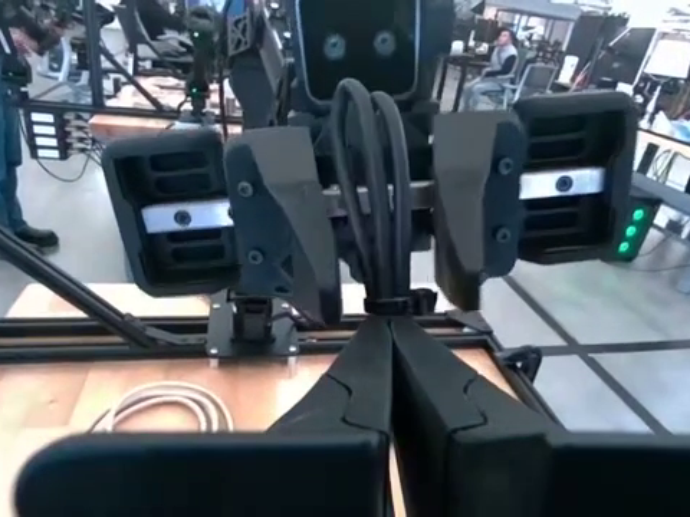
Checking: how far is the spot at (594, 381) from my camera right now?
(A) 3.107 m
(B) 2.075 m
B
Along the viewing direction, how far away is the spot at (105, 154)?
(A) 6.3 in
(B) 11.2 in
A
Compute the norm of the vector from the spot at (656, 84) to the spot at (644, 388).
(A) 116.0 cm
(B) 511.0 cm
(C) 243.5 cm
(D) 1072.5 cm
C
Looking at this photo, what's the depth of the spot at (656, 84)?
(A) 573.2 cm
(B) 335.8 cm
B
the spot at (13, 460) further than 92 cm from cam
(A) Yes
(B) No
B
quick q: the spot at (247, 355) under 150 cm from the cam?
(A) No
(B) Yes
B
